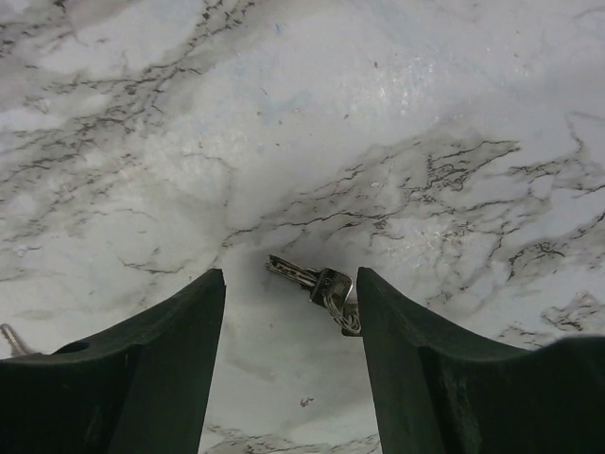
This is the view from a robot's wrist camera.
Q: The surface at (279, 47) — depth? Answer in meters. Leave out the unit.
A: 0.153
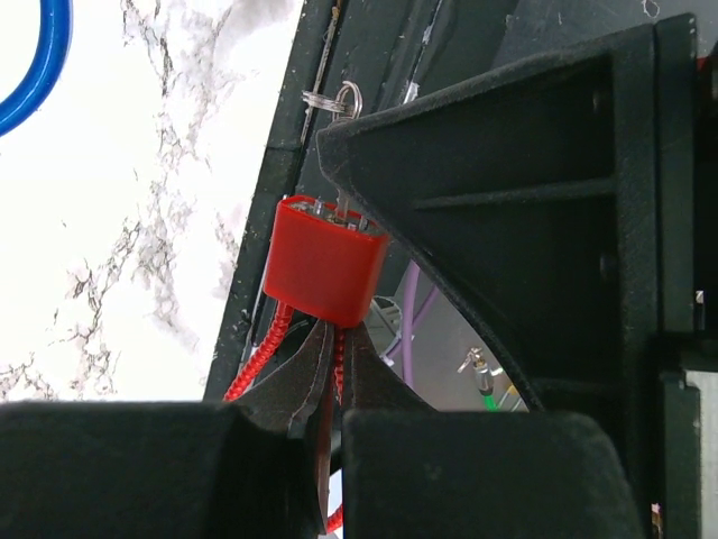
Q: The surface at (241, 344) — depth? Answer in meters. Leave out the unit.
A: 0.395
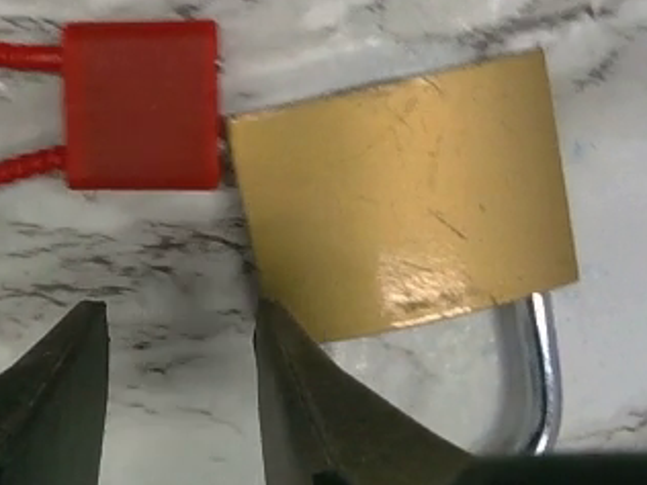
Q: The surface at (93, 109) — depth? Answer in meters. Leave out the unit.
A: 0.151
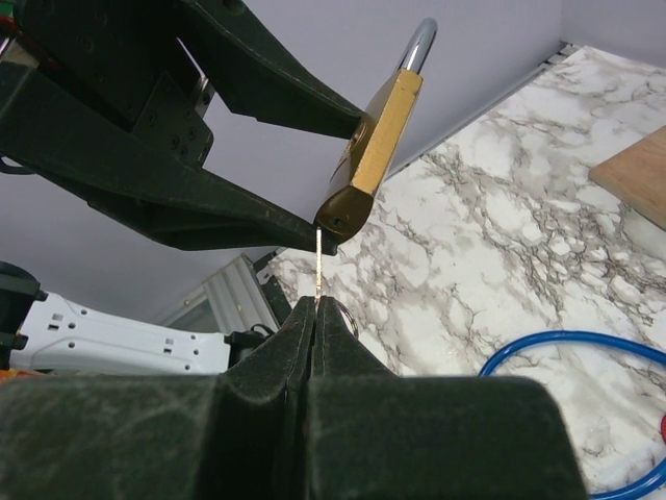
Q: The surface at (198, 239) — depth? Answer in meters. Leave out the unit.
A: 0.182
